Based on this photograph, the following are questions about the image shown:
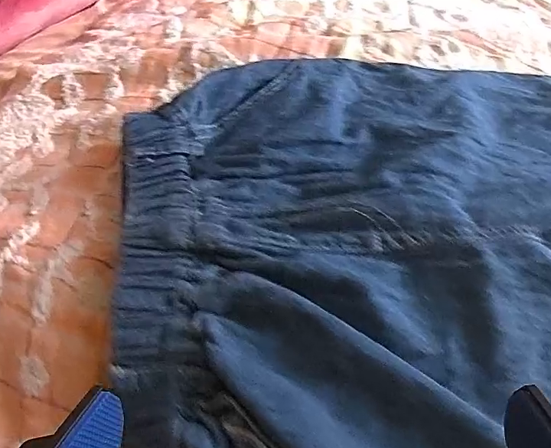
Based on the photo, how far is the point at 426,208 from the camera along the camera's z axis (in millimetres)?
231

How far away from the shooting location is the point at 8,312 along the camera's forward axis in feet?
0.671

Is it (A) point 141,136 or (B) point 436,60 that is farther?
(B) point 436,60

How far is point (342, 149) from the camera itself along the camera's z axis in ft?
0.878

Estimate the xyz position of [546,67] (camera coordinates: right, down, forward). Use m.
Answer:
(0.276, -0.170, 0.414)

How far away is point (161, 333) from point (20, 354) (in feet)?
0.260

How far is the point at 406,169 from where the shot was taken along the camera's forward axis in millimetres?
255

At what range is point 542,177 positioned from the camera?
0.262m

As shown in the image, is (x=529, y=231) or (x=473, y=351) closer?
(x=473, y=351)

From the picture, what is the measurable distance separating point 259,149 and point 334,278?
99 mm

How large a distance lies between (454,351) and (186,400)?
0.113 m

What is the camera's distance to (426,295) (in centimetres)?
20.4

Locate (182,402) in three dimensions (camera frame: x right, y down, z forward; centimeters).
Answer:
(-3.5, 6.4, 16.1)

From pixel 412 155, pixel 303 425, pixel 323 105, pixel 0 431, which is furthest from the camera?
pixel 323 105

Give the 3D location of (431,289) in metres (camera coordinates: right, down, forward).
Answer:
(0.071, 0.029, 0.206)

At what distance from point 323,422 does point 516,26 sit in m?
0.533

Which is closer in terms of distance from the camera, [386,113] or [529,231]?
[529,231]

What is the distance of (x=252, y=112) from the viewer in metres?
0.288

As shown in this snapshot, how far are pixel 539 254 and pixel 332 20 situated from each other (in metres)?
0.306

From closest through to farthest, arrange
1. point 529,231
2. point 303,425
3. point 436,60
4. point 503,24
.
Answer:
point 303,425
point 529,231
point 436,60
point 503,24

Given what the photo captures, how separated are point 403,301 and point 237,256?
7.6 cm

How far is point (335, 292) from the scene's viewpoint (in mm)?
194

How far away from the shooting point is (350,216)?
0.231m
